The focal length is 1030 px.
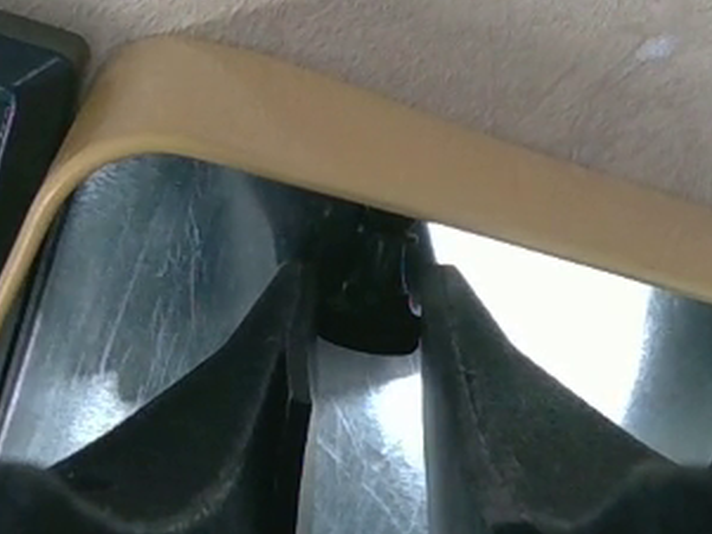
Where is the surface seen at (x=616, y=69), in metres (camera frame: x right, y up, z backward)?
(0.039, 0.029, -0.150)

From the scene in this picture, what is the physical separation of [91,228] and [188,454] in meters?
0.069

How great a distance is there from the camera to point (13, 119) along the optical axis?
0.409ft

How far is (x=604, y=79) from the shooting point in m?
0.151

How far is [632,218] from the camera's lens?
13.8 cm

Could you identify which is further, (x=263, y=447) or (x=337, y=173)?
(x=337, y=173)

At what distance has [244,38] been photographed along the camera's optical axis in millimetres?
141

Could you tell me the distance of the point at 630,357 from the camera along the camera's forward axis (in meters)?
0.164

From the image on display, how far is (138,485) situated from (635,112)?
0.105 meters

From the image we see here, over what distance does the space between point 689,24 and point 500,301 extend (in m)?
0.050

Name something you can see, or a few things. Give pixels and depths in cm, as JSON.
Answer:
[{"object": "gold-rimmed tin", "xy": [495, 176], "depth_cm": 13.2}]

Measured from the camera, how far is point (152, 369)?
15.4 centimetres

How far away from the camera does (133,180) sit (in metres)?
0.141

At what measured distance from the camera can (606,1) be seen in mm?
146

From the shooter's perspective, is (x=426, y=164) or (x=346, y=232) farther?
(x=346, y=232)

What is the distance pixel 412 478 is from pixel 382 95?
62 mm

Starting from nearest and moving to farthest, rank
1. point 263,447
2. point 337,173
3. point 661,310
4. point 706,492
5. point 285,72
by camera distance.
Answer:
point 706,492, point 263,447, point 337,173, point 285,72, point 661,310

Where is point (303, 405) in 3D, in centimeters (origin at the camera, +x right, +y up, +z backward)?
(-0.5, -1.3, -9.9)
